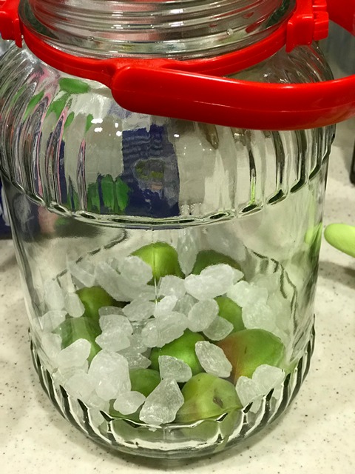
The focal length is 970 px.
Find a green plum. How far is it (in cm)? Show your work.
Location: (251, 351)
Edge pixels: (225, 355), (284, 346)
Size in pixels = sqrt((284 - 225)**2 + (355 - 346)**2) = 60 px
Actual size ~ 3.4 cm
Distance = focal length * actual size / size in pixels = 970 * 3.4 / 60 = 55.0 cm
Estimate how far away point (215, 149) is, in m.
0.51
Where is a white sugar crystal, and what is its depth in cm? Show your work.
Location: (109, 375)
Edge pixels: (104, 350), (115, 398)
Size in pixels = sqrt((115 - 104)**2 + (398 - 350)**2) = 49 px
Actual size ~ 2.8 cm
Distance = focal length * actual size / size in pixels = 970 * 2.8 / 49 = 55.4 cm
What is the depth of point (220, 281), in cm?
57.8
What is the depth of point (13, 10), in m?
0.51
